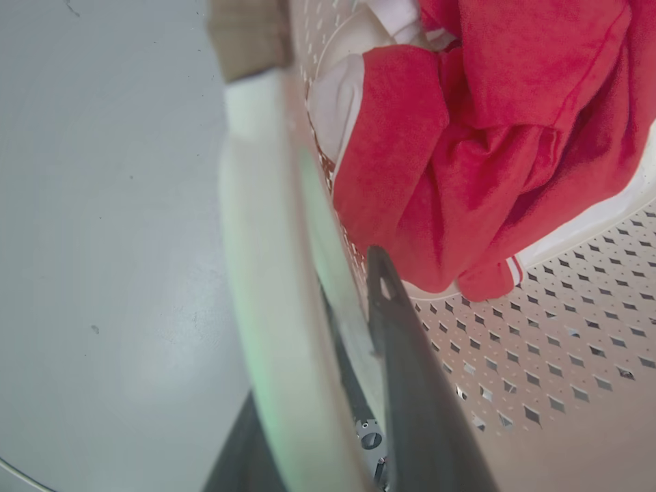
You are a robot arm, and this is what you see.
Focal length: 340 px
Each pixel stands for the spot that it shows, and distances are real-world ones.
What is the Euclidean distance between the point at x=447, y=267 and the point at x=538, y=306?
Approximately 10.1 centimeters.
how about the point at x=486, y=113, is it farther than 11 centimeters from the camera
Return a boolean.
True
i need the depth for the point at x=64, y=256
Approximately 42.9 centimeters.
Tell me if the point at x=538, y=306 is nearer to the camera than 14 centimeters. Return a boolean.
False
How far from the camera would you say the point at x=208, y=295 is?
Approximately 44.9 centimeters.
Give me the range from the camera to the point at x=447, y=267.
Approximately 19.5 centimeters.
